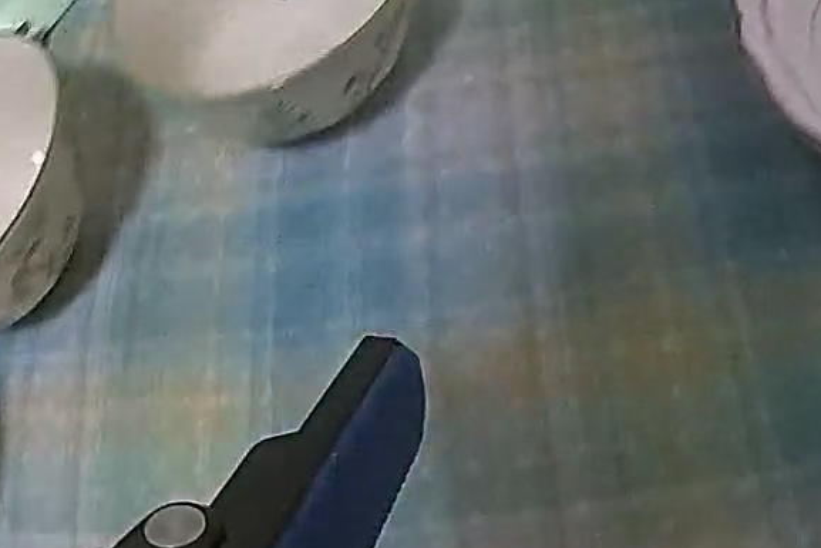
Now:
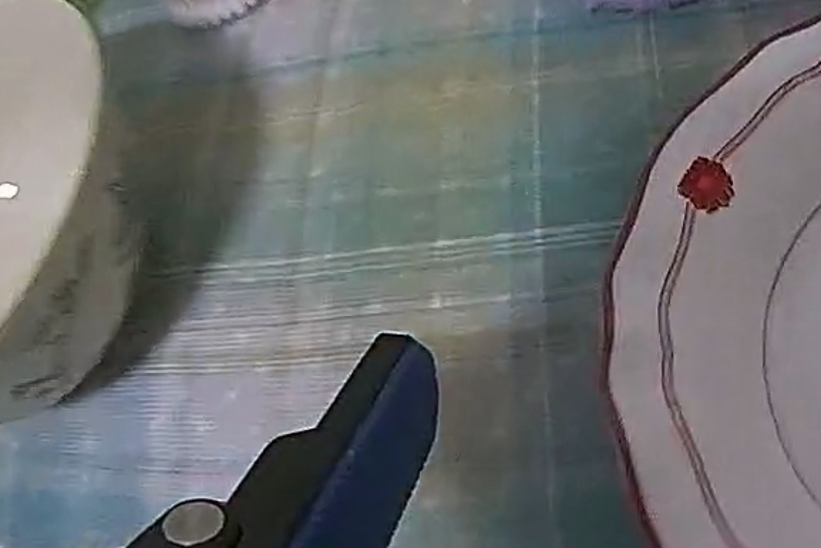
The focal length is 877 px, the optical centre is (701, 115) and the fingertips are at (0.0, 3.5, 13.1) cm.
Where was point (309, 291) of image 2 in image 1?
[515, 48]
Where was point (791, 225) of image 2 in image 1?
out of view
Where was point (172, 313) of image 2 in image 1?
[416, 73]
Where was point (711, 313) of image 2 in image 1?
[785, 18]
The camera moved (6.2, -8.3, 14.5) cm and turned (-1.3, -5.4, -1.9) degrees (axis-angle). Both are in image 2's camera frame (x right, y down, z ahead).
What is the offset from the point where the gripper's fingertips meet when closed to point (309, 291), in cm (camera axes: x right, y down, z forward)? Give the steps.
Same point in image 1: (515, 48)
Lens distortion: too large to triangulate
Depth by eye ≈ 21.1 cm
Right of the camera ≈ -10.3 cm
Down from the camera ≈ 4.6 cm
Offset = (right, down, depth) - fingertips = (-10.3, 4.6, 21.1) - (0.0, 3.5, 13.1) = (-10.3, 1.1, 8.0) cm
Between the fingers? no
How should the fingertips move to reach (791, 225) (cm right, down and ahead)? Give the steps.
Same point in image 1: out of view, so can't triangulate
Depth by eye ≈ 20.3 cm
Right of the camera = (x - centre x) * depth / focal length = (791 - 701) * 20.3 / 877 = 2.1 cm
Down from the camera = (y - centre y) * depth / focal length = (225 - 115) * 20.3 / 877 = 2.5 cm
Offset = (right, down, depth) - fingertips = (2.1, 2.5, 20.3) - (0.0, 3.5, 13.1) = (2.1, -1.0, 7.2) cm
Between the fingers? no
